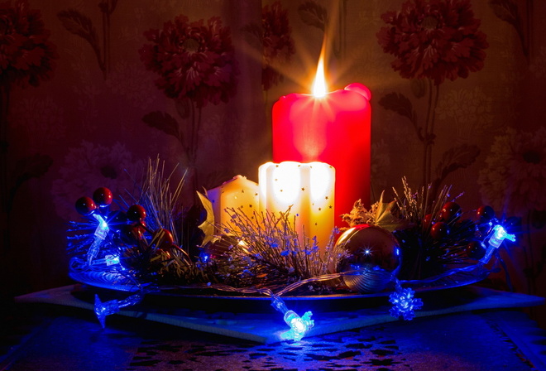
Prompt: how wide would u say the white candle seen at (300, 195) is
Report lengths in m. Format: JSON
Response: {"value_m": 0.054}

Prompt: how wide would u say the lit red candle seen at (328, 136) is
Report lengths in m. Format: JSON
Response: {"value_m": 0.085}

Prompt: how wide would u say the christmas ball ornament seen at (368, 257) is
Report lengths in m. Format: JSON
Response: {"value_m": 0.045}

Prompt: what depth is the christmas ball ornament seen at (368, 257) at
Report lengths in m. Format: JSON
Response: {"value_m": 0.553}

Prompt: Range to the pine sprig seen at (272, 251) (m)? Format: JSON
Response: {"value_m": 0.588}

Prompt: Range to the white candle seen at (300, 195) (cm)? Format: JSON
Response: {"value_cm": 62.5}

